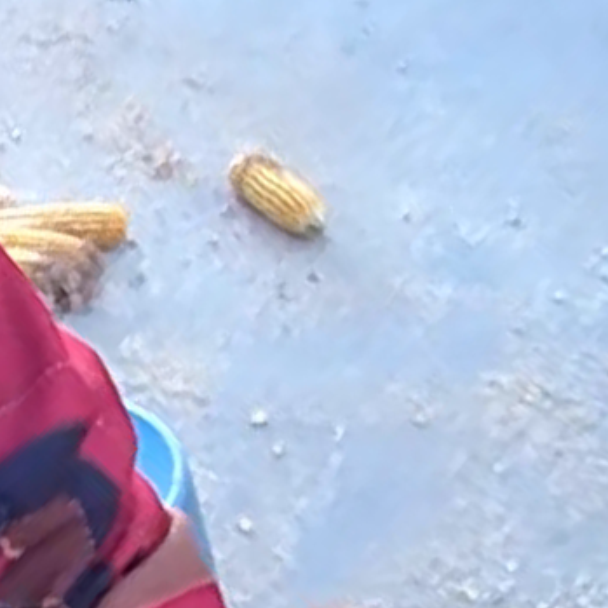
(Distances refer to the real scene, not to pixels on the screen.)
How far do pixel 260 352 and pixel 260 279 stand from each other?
0.114m

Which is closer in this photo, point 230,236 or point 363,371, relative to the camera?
point 363,371

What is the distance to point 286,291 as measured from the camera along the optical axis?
1.354 m

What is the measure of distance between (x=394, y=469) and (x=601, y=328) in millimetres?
302

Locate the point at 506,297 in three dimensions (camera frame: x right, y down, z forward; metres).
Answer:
(0.193, -0.006, 1.312)

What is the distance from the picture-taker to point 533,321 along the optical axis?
1320 mm

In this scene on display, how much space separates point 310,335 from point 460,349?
142mm

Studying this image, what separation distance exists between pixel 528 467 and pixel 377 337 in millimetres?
194

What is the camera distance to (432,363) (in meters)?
1.209

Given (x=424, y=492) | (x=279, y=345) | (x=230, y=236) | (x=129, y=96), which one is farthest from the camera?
(x=129, y=96)

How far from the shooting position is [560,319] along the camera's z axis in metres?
1.343

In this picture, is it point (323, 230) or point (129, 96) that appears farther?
point (129, 96)

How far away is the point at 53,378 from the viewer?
0.848 ft

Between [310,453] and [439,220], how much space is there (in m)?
0.452

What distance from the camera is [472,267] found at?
55.27 inches

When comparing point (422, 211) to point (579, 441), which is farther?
point (422, 211)

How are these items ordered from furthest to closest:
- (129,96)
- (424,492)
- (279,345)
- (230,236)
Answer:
(129,96) > (230,236) > (279,345) > (424,492)

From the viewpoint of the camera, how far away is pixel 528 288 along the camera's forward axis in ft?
4.478

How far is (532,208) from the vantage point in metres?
1.499

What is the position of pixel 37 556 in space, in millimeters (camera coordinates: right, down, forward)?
(-53, 50, 262)

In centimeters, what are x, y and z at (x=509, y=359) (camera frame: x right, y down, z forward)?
(18.8, 5.2, 125.3)

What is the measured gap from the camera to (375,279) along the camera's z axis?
1.397 m

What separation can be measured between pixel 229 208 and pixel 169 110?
11.29 inches
